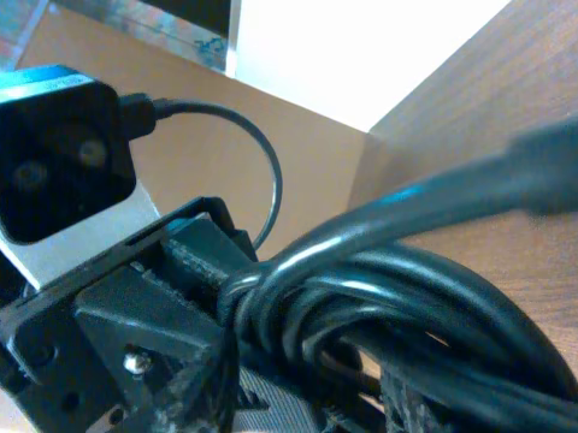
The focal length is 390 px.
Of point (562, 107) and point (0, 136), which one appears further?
point (562, 107)

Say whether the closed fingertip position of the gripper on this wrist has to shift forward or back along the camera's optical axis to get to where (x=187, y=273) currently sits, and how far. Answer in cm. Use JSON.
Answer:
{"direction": "forward", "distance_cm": 3.8}

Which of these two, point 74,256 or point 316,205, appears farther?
point 316,205

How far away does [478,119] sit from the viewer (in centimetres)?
48.8

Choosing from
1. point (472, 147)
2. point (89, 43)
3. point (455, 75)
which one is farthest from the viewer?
point (89, 43)

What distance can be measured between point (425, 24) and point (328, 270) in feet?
2.116

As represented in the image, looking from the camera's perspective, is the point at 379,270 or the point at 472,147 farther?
the point at 472,147

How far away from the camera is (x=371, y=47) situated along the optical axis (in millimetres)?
691

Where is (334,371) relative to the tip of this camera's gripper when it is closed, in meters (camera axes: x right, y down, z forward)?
(0.006, 0.005, 0.004)

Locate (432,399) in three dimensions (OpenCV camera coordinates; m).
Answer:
(0.024, 0.030, 0.063)

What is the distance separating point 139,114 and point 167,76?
841 mm

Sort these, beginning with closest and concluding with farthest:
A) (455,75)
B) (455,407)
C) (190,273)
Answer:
(455,407), (190,273), (455,75)

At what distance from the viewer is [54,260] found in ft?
0.429

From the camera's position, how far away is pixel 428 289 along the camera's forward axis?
0.069 m

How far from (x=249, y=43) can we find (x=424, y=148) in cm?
42.7

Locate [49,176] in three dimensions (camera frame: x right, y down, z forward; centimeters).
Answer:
(-7.1, -1.2, 12.0)

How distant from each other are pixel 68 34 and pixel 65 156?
3.039 ft

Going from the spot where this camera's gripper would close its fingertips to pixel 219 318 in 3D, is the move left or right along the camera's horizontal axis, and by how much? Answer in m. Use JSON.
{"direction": "left", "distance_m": 0.025}

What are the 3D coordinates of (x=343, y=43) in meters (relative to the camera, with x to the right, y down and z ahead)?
(0.101, -0.317, 0.709)

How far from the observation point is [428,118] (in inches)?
25.59

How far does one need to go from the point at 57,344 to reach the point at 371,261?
0.101 meters

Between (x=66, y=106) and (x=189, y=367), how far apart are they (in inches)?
3.46

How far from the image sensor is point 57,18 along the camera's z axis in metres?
0.865

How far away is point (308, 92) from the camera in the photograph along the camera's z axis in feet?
2.958

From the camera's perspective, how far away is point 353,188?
37.56 inches

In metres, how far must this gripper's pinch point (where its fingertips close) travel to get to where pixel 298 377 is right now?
0.009

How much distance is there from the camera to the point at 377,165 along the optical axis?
83.0 cm
